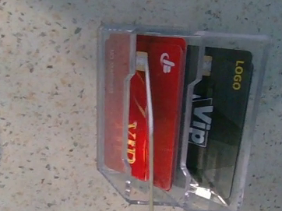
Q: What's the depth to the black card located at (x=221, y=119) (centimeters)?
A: 16.9 cm
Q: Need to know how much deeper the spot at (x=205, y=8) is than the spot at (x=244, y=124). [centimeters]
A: 4.1 cm
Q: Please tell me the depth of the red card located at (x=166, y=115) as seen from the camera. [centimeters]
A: 17.5 cm
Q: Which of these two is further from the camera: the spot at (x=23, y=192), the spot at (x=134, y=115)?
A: the spot at (x=23, y=192)
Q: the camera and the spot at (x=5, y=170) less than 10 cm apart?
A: no
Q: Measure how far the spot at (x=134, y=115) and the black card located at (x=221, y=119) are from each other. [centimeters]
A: 5.2 cm
